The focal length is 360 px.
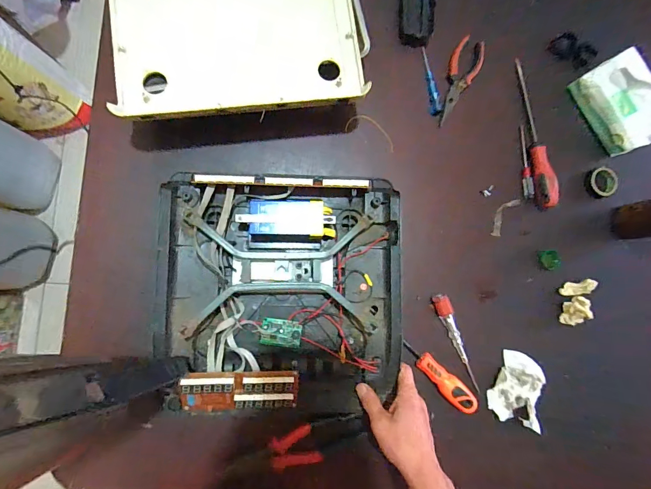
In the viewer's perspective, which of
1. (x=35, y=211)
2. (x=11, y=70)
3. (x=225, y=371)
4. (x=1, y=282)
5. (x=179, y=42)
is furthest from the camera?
(x=35, y=211)

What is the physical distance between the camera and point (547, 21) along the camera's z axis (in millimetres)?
643

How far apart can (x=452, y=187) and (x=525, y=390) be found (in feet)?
1.068

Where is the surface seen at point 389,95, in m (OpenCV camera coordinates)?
(0.104, -0.242, 0.590)

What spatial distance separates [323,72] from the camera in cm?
52.5

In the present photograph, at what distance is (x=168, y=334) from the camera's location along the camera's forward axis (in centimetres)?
47.0

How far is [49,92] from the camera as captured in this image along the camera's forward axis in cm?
108.4

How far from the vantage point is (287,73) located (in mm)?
530

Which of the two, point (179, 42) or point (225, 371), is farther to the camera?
point (179, 42)

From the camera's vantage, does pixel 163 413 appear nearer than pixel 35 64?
Yes

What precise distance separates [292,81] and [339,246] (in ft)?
0.820

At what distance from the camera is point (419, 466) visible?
42.2cm

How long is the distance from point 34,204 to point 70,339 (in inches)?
36.74

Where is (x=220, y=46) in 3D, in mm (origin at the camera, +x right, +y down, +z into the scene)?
(-154, -288, 530)

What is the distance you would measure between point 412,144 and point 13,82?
1072 mm

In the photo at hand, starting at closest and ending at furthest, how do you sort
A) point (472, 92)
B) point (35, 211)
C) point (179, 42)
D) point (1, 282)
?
point (179, 42) < point (472, 92) < point (1, 282) < point (35, 211)

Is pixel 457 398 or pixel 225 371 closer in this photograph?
pixel 225 371

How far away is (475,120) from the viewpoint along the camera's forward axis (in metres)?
0.592

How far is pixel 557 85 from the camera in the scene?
634 mm

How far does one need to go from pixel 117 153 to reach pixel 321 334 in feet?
1.298

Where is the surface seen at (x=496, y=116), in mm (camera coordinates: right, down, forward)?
(280, -209, 595)

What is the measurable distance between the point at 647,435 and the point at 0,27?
164.9 centimetres

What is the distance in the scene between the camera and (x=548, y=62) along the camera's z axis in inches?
25.18
